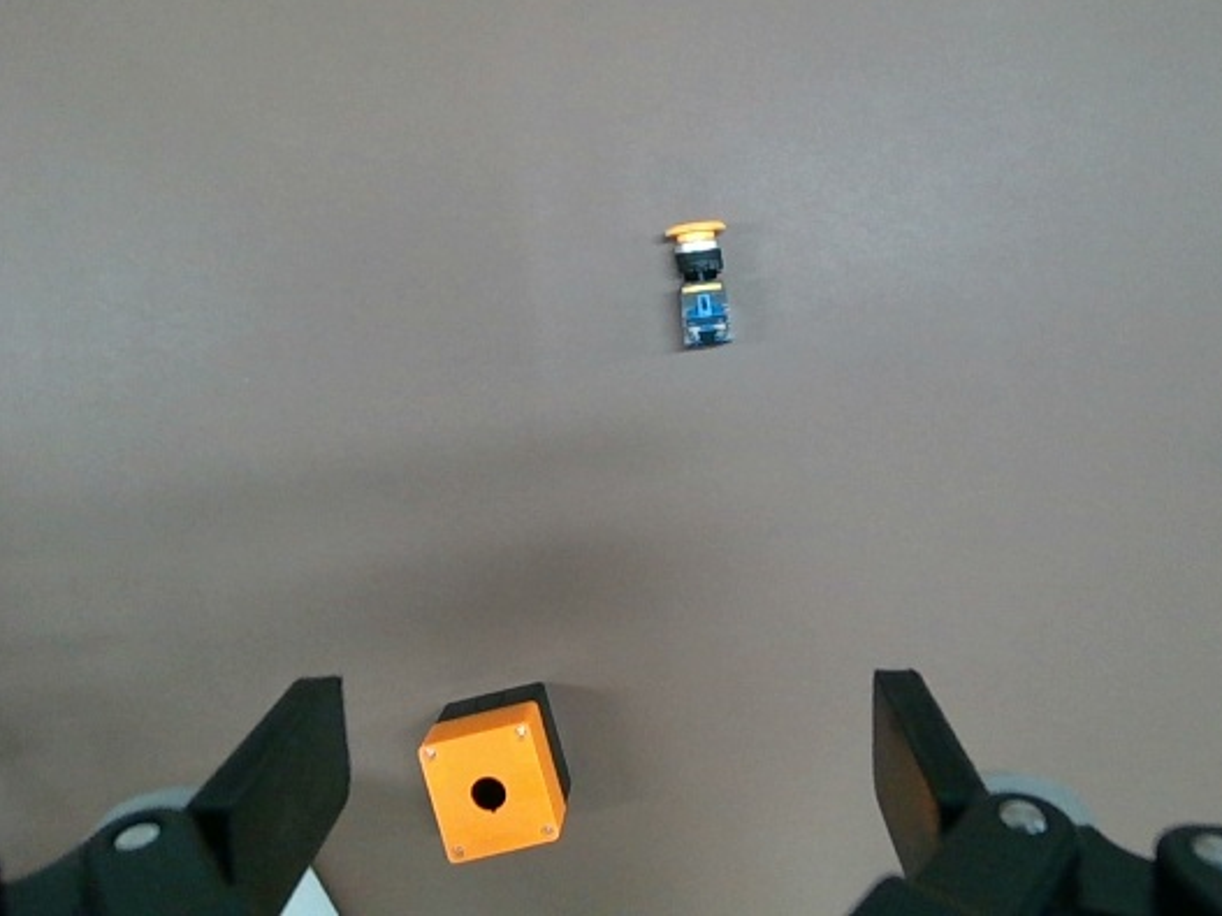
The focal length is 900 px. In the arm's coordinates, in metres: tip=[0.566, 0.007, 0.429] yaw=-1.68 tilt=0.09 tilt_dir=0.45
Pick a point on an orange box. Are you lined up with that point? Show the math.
Orange box: pixel (495, 771)
Going straight down, the gripper lands at: (677, 426)
Error right in the picture ≈ -0.114 m
Error up in the picture ≈ -0.205 m
Picture right, in the arm's axes = (cos(yaw), sin(yaw)) = (cos(-1.68), sin(-1.68)) = (-0.109, -0.994)
Picture up, in the arm's axes = (-sin(yaw), cos(yaw)) = (0.994, -0.109)
Move = error right × picture right + error up × picture up = -0.114 × (-0.109, -0.994) + (-0.205) × (0.994, -0.109) = (-0.191, 0.136) m
Target = tip + move = (0.566, 0.007) + (-0.191, 0.136) = (0.375, 0.143) m
Distance to move = √((-0.191)² + 0.136²) = 0.234 m
Lined up (within 0.02 m)? 0.234 ≥ 0.02, so no
